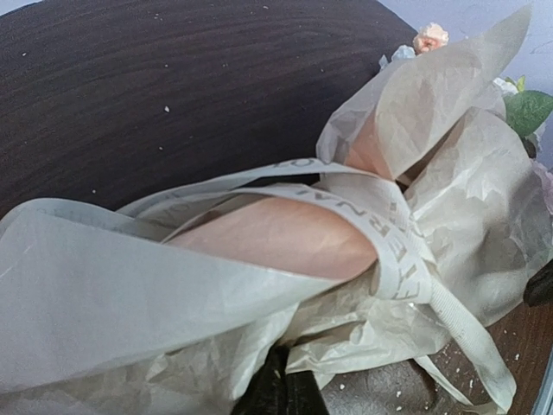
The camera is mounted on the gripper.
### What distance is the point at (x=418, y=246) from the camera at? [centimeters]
Around 9.1 cm

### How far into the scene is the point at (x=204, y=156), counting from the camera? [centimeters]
Around 17.9 cm

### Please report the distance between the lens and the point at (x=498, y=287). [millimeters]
Around 113 mm

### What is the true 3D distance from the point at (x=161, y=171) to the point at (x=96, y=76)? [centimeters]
Around 11.4 cm

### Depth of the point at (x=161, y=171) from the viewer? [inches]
Around 6.5 in

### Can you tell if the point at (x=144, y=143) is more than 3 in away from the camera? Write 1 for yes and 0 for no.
1

